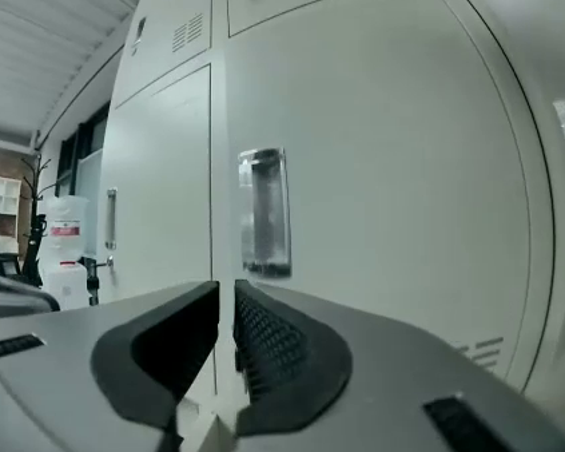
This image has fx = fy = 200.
Does the point at (64, 205) sit beyond the 38 cm mark from the camera? (yes/no)
Yes.
How far does the camera sit from the point at (80, 151), in centimeters? Leave out the unit.
172.1
Say whether the point at (152, 265) is located less than 30 cm from the camera that shot this. (yes/no)
Yes.
